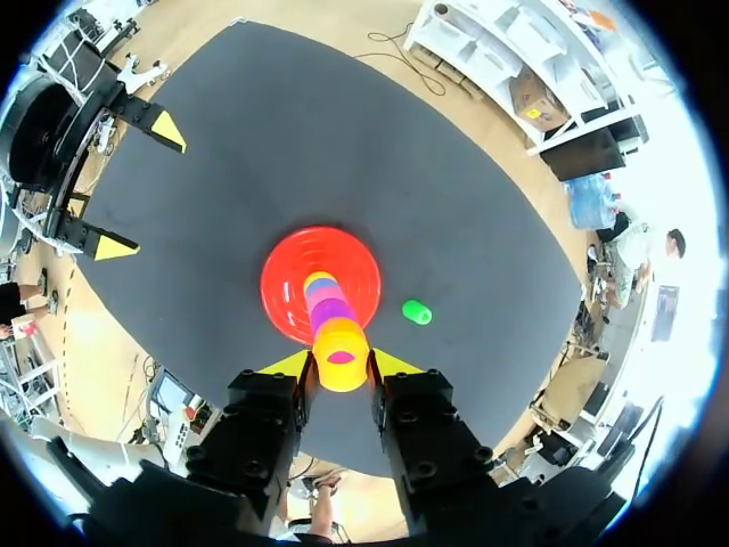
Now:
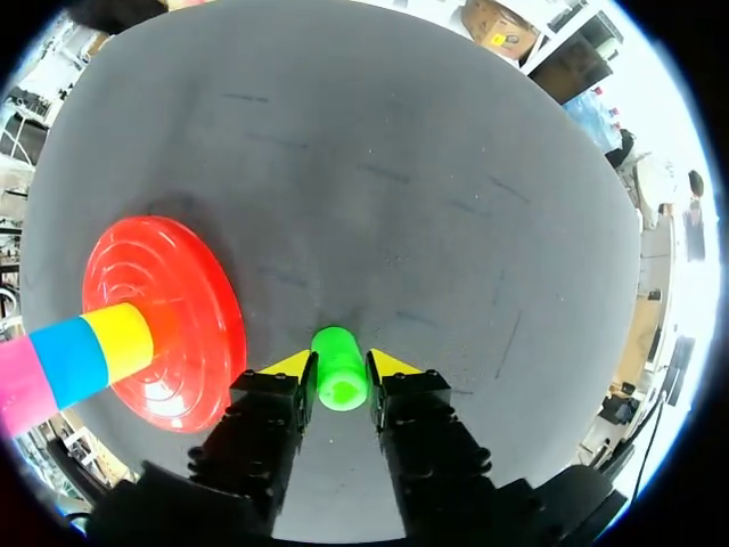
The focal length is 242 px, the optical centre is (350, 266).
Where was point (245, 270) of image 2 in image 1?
[388, 271]
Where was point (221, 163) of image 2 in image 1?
[386, 219]
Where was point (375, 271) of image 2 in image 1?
[434, 283]
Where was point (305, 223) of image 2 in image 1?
[416, 259]
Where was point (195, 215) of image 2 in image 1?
[369, 240]
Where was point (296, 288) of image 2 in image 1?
[406, 283]
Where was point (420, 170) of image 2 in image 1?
[459, 248]
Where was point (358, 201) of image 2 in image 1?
[435, 255]
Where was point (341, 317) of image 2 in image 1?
[418, 297]
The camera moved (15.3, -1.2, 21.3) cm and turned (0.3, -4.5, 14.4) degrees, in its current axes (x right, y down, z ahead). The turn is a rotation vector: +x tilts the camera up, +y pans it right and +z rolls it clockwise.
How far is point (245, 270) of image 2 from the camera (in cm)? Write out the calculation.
Match in image 1: (388, 271)
Lens distortion: too large to triangulate
Depth: about 14.3 cm
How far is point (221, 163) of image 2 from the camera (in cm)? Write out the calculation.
Match in image 1: (386, 219)
Lens distortion: too large to triangulate
Depth: about 13.9 cm
